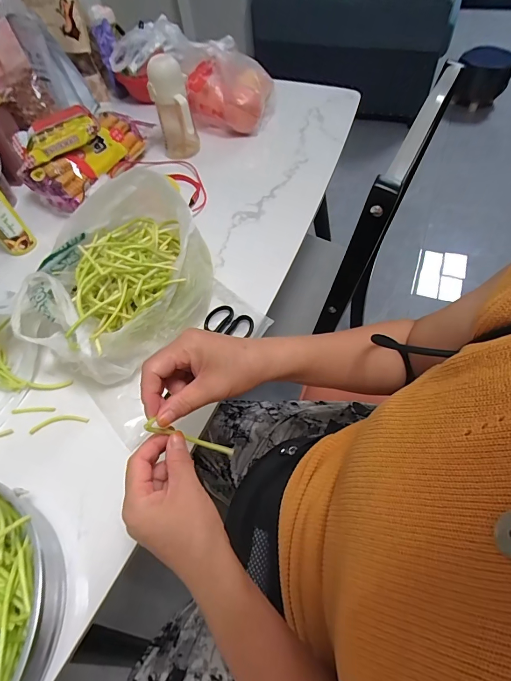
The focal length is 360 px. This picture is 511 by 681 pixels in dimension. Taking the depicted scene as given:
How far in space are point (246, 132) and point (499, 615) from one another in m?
0.874

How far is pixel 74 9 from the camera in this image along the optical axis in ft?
2.642

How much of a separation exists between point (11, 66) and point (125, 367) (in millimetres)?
765

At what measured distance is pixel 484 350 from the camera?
0.229 metres

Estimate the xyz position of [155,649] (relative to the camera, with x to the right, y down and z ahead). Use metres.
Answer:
(-0.154, 0.476, 0.558)

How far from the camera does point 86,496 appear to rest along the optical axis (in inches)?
16.55

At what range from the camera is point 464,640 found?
173 mm

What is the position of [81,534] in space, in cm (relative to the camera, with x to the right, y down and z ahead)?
(-19.1, 21.3, 39.8)

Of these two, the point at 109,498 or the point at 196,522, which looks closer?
the point at 196,522

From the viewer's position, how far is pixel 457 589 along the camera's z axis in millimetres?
187

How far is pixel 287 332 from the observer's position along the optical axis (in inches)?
35.00

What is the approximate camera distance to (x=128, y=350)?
462 millimetres

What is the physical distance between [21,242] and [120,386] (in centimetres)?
35.8

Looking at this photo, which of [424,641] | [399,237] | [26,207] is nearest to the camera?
[424,641]

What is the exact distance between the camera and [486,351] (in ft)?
0.744

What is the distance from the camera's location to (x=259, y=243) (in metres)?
0.677

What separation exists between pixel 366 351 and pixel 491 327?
5.60 inches

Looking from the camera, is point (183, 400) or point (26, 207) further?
point (26, 207)

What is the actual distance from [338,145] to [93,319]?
62.3cm

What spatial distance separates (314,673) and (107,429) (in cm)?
32.7

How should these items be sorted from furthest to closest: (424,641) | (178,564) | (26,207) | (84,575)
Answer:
(26,207) → (84,575) → (178,564) → (424,641)

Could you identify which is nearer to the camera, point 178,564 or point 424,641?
point 424,641

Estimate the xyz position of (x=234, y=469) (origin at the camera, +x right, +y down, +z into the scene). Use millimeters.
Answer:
(-36, 220, 621)
